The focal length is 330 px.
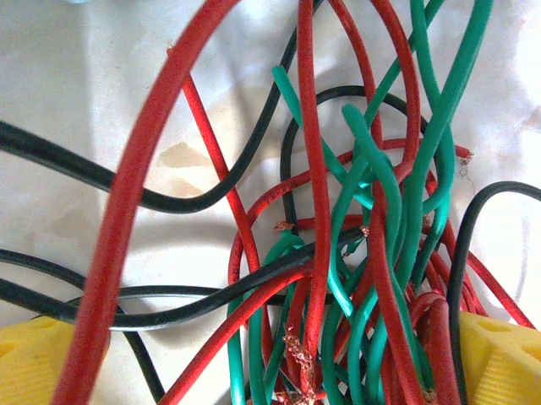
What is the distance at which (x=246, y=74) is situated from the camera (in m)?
0.10

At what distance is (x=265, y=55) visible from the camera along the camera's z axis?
0.10 m

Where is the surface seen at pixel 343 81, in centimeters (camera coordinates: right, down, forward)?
(2.6, -4.1, 10.8)

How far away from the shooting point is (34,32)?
0.09 meters

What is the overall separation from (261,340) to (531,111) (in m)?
0.12

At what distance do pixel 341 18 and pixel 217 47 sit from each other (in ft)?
0.13

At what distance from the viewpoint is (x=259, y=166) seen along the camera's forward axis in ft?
0.34

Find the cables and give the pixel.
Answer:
(338, 253)

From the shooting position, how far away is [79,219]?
95 millimetres

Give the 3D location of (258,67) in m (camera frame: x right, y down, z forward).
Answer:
(-0.002, -0.043, 0.104)

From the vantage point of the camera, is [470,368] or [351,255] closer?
[470,368]

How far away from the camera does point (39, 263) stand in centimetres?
9.1

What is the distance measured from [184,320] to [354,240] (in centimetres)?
5.0

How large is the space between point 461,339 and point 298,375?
4.4cm

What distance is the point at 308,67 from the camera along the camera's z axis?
7.1 centimetres

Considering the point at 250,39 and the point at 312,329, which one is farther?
the point at 250,39

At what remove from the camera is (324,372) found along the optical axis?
0.293ft
